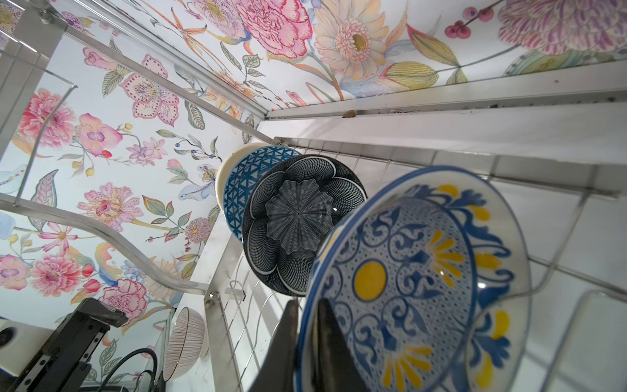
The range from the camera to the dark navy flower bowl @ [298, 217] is 225 millimetres.
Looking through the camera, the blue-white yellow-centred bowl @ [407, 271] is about 138 millimetres away.
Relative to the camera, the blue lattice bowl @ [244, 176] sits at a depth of 233 millimetres.
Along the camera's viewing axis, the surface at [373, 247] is 132 millimetres out.
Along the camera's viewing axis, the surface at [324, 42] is 304 millimetres out.
